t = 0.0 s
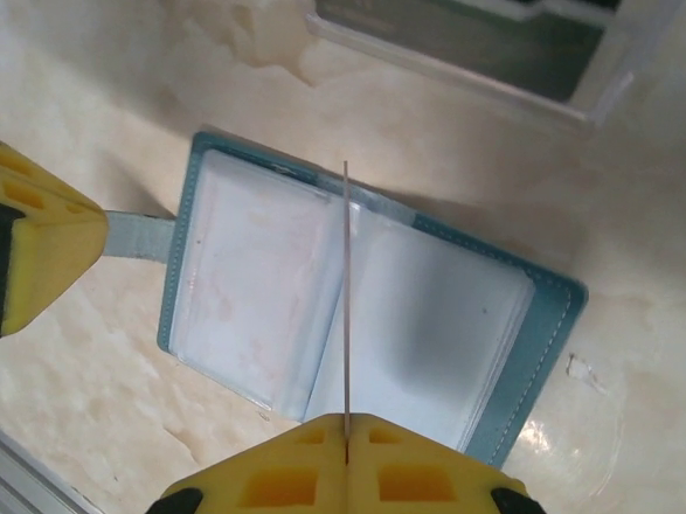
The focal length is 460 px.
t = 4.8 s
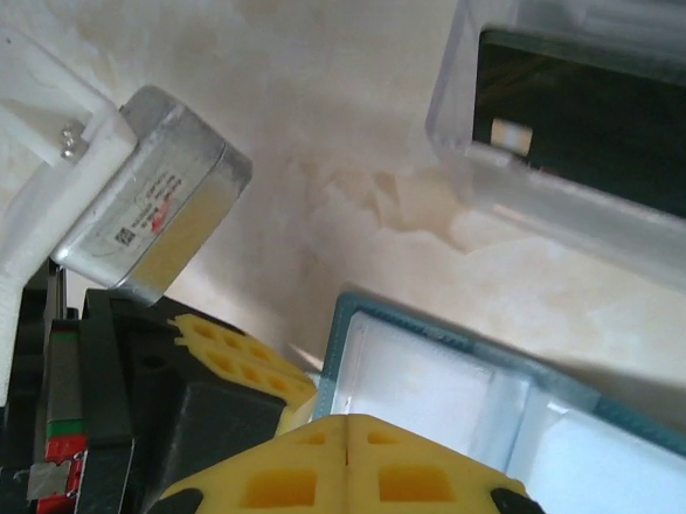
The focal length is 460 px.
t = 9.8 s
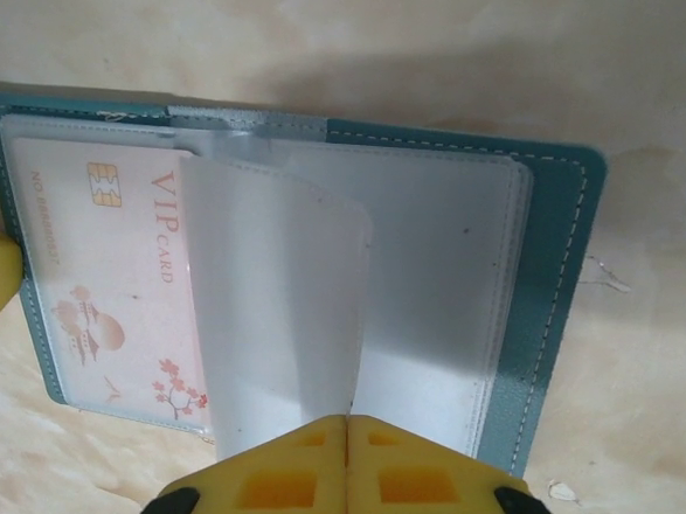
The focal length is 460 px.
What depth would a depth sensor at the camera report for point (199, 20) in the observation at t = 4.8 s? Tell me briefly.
Maybe 8.6 inches.

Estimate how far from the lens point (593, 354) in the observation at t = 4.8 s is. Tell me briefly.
5.7 inches.

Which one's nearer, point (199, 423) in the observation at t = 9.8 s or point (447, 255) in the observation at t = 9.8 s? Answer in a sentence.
Pretty sure it's point (447, 255) in the observation at t = 9.8 s.

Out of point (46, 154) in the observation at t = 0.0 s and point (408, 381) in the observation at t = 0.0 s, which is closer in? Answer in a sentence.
Point (408, 381) in the observation at t = 0.0 s is in front.

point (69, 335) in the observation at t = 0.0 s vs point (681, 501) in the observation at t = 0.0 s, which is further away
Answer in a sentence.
Point (69, 335) in the observation at t = 0.0 s is the farther one.

